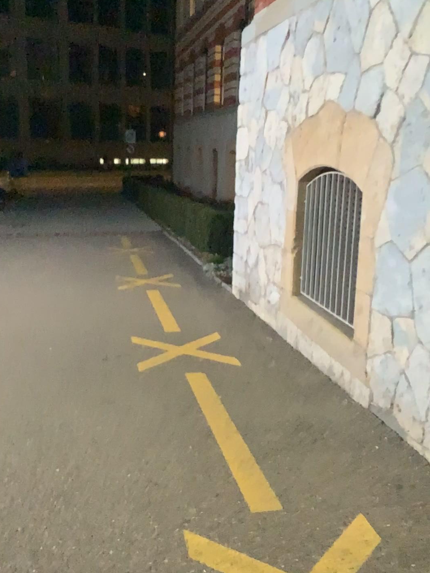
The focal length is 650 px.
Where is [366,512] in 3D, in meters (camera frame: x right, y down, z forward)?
(0.67, 1.01, 2.94)

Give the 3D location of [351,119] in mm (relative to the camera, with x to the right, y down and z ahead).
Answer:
(889, -1085, 4251)

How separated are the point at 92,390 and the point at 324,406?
5.15 ft

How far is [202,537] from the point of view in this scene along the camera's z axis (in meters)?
2.73

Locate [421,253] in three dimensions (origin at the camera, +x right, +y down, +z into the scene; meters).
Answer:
(1.06, -0.17, 3.38)

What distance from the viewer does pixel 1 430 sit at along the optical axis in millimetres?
3793

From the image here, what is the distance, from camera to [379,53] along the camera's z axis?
3742mm

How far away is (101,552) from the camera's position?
2.61 m

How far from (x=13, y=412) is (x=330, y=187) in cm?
271

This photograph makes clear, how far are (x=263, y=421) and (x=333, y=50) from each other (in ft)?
8.24

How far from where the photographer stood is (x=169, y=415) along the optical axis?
4.08 m

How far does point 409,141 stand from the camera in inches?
136

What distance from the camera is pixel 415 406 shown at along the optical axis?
350 cm

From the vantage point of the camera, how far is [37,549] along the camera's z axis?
8.62 feet

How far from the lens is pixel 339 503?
301cm
